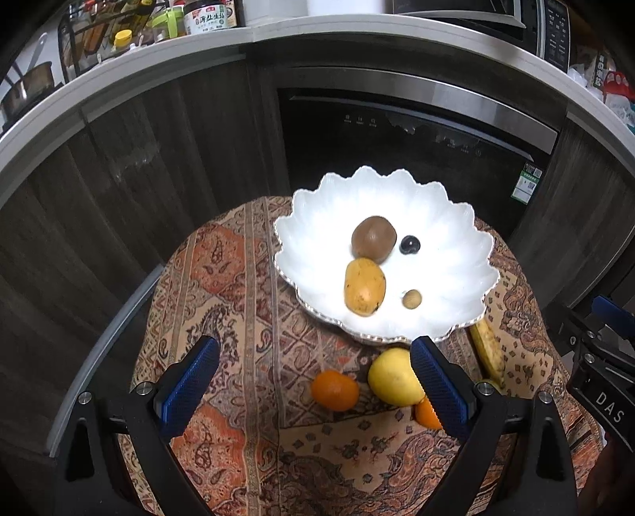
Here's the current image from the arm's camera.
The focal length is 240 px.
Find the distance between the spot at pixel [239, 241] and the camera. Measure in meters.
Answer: The depth is 0.378 meters.
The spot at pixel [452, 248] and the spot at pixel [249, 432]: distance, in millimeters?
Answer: Somewhere around 352 millimeters.
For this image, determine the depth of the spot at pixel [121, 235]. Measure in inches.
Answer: Depth: 12.6 inches.
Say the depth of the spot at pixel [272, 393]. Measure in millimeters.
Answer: About 235 millimeters from the camera.
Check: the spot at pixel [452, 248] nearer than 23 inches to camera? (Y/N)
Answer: Y
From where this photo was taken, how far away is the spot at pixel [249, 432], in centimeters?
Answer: It's 20.7 centimeters away.
